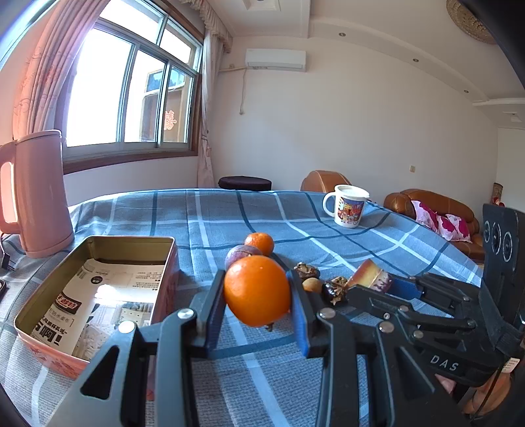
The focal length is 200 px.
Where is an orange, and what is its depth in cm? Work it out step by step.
Location: (256, 282)
Edges: (225, 299), (288, 282)
Span in the image = sqrt((288 - 225)^2 + (299 - 282)^2) = 65 px
True span: about 3.3 cm
Depth = focal length * true span / span in the image = 200 * 3.3 / 65 = 10.2 cm
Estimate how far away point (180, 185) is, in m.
2.076
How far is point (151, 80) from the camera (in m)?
1.283
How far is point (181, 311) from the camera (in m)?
0.077
